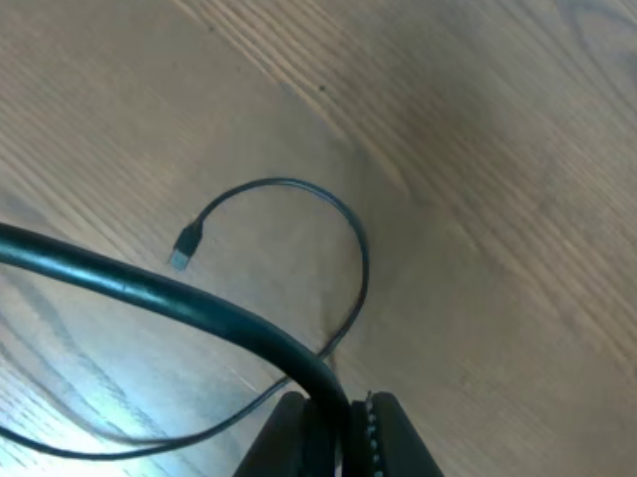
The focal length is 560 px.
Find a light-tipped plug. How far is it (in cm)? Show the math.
Pixel: (189, 237)
Endpoints: (174, 268), (196, 224)
Span in pixels = √((196 − 174)² + (268 − 224)²) = 49 px
Physical span ≈ 3.6 cm
Distance = focal length × physical span ÷ span in pixels = 560 × 3.6 ÷ 49 = 41.1 cm
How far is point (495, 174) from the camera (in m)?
0.470
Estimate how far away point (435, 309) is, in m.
0.439
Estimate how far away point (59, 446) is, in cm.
36.9
